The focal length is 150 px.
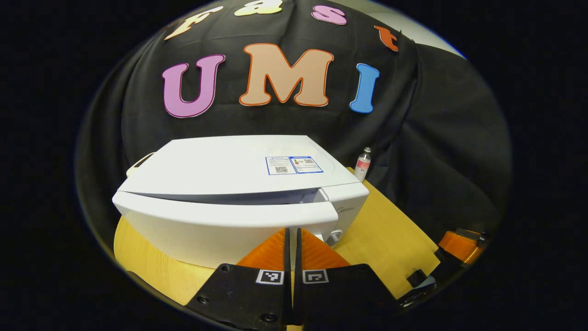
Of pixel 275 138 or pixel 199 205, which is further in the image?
pixel 275 138

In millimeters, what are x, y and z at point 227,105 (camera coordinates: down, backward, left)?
(-268, -462, 248)

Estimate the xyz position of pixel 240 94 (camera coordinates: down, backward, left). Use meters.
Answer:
(-0.310, -0.450, 0.197)

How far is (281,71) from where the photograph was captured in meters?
0.427

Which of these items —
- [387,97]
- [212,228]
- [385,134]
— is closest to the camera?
[212,228]

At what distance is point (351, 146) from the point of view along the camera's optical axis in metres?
0.674

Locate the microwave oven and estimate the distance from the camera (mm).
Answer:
[220, 163], 205 mm

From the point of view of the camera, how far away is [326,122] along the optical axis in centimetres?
58.1

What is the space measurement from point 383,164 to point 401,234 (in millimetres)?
581

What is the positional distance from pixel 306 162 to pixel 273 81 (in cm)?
41.4

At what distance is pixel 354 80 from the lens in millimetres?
500

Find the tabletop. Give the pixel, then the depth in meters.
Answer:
(390, 230), 0.393 meters

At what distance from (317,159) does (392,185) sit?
92.8 centimetres

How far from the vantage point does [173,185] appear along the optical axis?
0.465ft

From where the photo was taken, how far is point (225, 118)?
487 millimetres

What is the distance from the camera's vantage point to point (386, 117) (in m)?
0.630

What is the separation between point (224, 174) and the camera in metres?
0.180

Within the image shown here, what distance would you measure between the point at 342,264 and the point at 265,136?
0.328m

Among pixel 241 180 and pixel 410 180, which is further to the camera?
pixel 410 180
